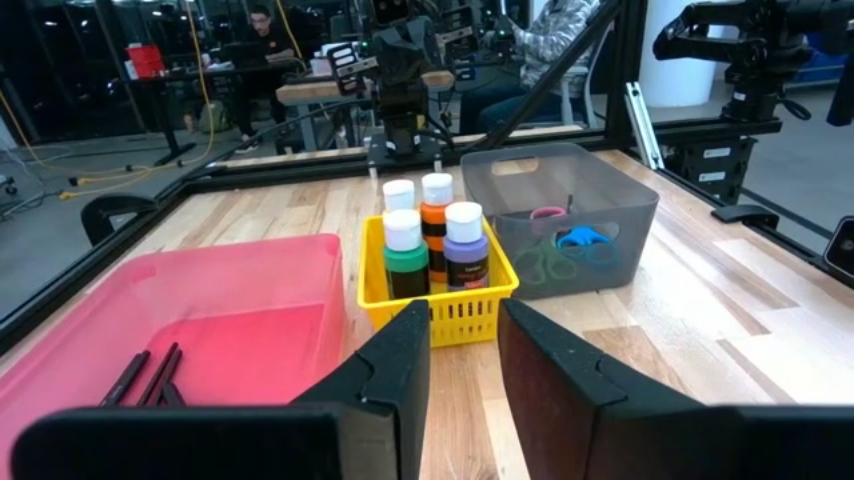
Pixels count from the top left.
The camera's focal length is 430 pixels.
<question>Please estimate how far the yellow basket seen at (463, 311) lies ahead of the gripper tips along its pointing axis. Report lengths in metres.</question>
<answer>0.180m more.</answer>
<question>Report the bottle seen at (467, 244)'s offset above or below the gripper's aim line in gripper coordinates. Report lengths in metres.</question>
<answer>The gripper should go 0.052m down.</answer>
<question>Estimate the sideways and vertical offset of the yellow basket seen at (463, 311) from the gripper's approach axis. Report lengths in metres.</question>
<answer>Go 0.014m right and 0.097m down.</answer>
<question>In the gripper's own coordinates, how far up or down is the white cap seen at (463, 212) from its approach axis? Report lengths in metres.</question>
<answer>It's 0.030m down in the gripper's frame.</answer>
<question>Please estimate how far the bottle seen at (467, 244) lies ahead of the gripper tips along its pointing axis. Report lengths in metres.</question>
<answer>0.199m more.</answer>
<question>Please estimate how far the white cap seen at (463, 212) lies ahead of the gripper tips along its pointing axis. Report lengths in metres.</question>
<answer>0.204m more.</answer>
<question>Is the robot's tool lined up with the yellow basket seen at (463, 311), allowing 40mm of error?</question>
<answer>No</answer>
